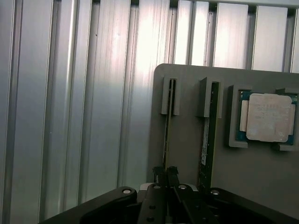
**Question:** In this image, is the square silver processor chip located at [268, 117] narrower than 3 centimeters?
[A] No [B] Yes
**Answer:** A

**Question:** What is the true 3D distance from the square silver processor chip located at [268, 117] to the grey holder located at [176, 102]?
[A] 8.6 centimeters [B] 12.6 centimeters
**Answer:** A

